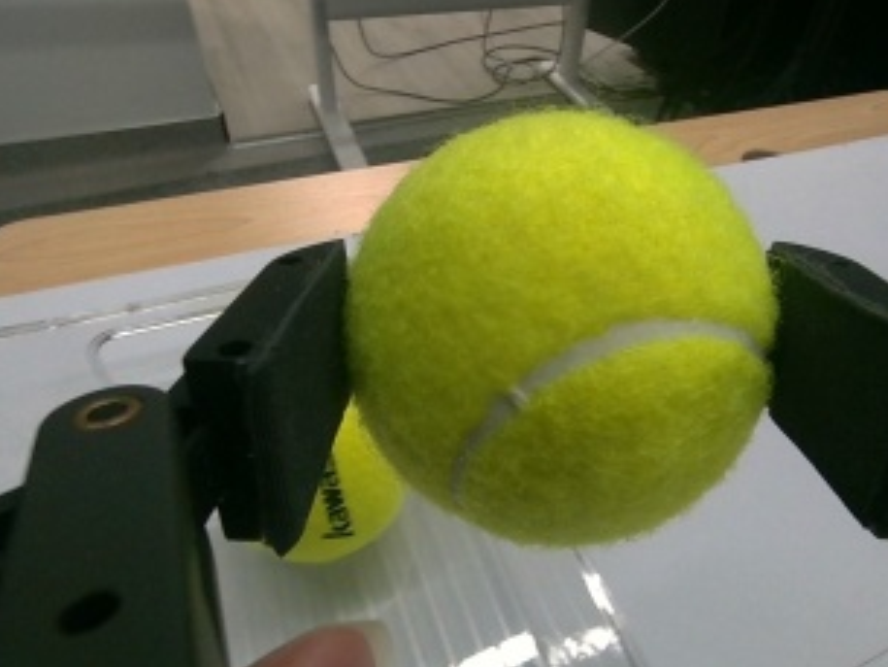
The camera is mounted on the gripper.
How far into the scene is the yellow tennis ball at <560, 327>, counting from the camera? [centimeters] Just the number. 6.6
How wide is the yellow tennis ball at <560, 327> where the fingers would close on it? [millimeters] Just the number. 56
